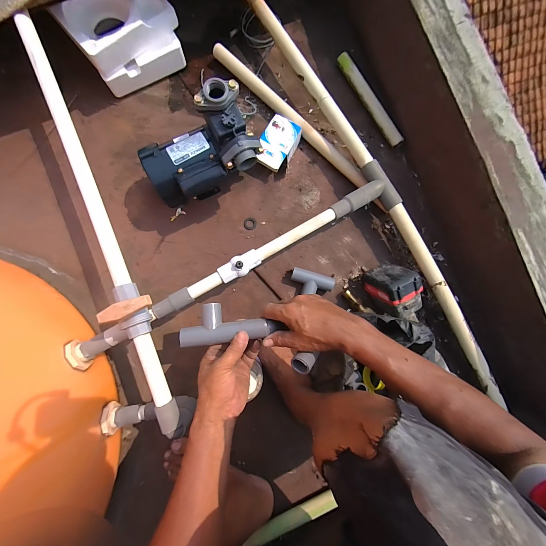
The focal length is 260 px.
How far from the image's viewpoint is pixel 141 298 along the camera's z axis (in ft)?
1.258

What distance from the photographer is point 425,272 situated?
23.25 inches

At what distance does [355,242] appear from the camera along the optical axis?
0.651 m

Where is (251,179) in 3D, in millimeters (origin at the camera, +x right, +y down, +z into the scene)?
(-56, -241, 661)

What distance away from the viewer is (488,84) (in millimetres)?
508

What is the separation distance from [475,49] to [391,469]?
748 mm

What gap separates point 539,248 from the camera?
0.491m

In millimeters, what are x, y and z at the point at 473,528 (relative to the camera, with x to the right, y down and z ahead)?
(111, 141, 142)

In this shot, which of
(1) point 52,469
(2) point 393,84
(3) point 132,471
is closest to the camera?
(1) point 52,469

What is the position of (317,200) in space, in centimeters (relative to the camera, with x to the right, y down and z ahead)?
(11.5, -18.8, 66.1)

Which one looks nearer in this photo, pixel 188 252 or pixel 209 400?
pixel 209 400

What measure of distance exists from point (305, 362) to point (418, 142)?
59.9cm

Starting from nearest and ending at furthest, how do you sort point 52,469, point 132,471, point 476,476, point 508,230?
point 476,476 < point 52,469 < point 508,230 < point 132,471

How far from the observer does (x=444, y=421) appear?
305 mm

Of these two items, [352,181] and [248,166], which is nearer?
[248,166]

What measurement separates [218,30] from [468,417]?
966mm

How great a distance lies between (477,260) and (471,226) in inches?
3.12

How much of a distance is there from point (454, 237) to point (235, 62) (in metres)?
0.693

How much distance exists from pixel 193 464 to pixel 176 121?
0.743 meters

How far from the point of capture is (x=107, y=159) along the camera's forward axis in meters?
0.627

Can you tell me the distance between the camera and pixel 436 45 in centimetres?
51.0

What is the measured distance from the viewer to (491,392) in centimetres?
57.4

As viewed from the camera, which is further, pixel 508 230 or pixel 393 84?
pixel 393 84
